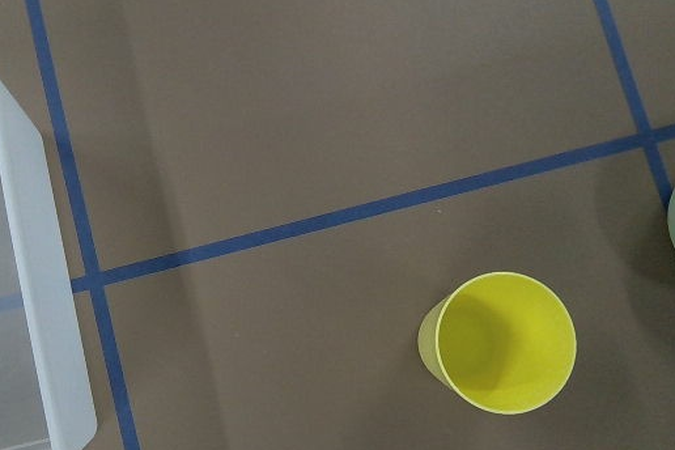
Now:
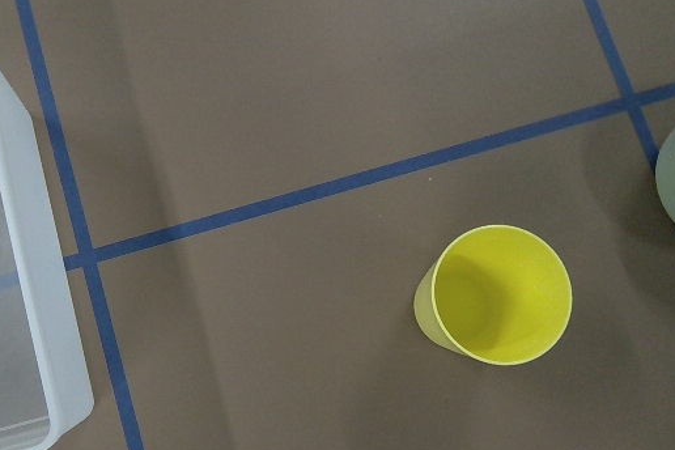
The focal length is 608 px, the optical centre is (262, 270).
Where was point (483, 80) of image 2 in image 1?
[497, 112]
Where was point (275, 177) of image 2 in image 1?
[283, 205]
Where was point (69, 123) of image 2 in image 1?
[79, 144]
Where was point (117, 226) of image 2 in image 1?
[124, 250]
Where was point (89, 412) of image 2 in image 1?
[92, 437]
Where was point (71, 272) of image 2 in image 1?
[78, 295]
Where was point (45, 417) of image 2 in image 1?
[46, 440]
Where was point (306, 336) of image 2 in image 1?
[309, 367]
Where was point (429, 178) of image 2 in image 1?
[439, 211]
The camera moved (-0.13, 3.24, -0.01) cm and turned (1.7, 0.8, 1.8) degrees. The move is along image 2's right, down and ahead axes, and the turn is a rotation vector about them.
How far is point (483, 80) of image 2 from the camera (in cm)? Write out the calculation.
In image 1: (497, 112)
Lens distortion: small
With the camera's turn undone = (497, 112) rotated by (-1.7, -0.8, -1.8) degrees = (481, 125)
Shift in y = 125 - 80 = 45 px
Pixels from centre = 125 - 270 = -145 px
Depth = (focal length * move down - pixels from centre * move ahead) / shift = (608 * 3.24 - (-145) * (-0.01)) / 45 = (1969.92 - 1.45) / 45 = 1968.47 / 45 = 43.7 cm
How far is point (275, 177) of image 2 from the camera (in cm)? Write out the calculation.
In image 1: (283, 205)
Lens distortion: small
With the camera's turn undone = (283, 205) rotated by (-1.7, -0.8, -1.8) degrees = (273, 223)
Shift in y = 223 - 177 = 46 px
Pixels from centre = 223 - 270 = -47 px
Depth = (focal length * move down - pixels from centre * move ahead) / shift = (608 * 3.24 - (-47) * (-0.01)) / 46 = (1969.92 - 0.47) / 46 = 1969.45 / 46 = 42.8 cm
